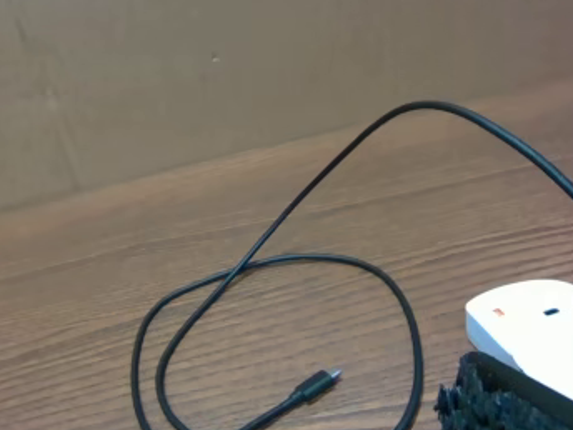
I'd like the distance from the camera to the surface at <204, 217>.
51.7 cm.
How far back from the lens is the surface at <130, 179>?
62.3 cm.
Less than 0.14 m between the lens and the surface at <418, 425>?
No.
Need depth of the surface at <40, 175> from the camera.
61.0 cm.
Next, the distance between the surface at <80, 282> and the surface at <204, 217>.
13.0 cm.
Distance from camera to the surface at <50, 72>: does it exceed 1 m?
No.
